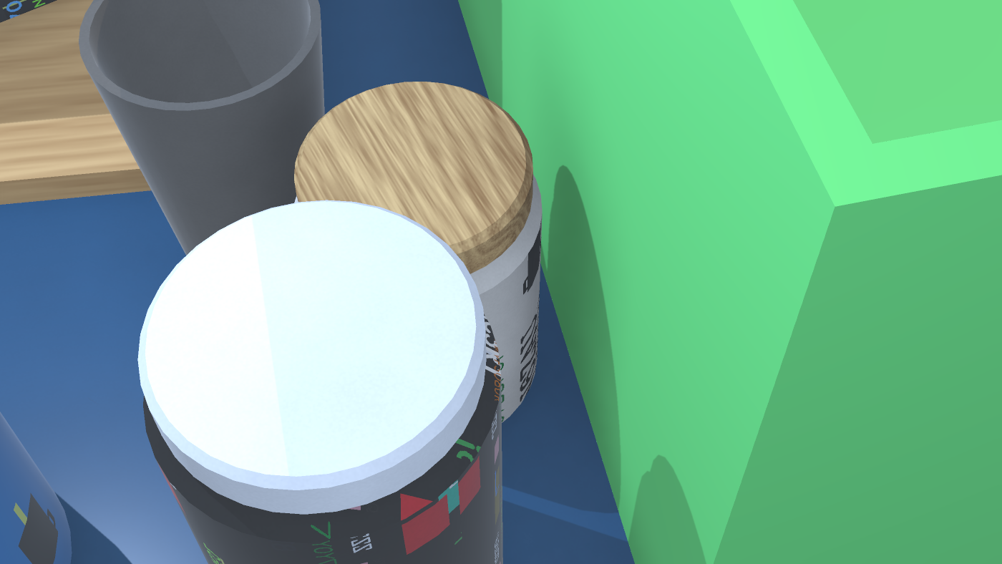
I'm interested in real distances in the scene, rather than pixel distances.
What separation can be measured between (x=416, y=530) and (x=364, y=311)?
4.9cm

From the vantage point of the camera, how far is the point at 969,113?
1.598ft

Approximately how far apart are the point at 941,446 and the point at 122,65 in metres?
0.27

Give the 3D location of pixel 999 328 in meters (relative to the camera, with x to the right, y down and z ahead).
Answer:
(0.091, 0.008, 0.223)

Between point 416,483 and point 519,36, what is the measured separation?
0.19m

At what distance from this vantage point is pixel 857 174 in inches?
7.20

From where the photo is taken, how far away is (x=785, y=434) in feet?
0.78

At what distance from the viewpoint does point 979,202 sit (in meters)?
0.19

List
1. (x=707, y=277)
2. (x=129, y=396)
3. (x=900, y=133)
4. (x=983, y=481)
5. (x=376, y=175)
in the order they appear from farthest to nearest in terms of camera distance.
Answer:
(x=900, y=133) → (x=129, y=396) → (x=376, y=175) → (x=983, y=481) → (x=707, y=277)

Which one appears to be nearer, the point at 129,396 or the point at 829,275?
the point at 829,275

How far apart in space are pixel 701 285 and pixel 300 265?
88mm

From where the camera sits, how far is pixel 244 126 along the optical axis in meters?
0.35

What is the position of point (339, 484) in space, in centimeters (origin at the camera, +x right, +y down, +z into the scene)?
(-3.2, 4.0, 24.1)

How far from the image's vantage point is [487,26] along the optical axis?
0.47 metres

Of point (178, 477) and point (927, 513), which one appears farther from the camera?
point (927, 513)

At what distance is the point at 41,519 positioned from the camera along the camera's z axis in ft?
1.15

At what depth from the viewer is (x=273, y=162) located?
14.57 inches
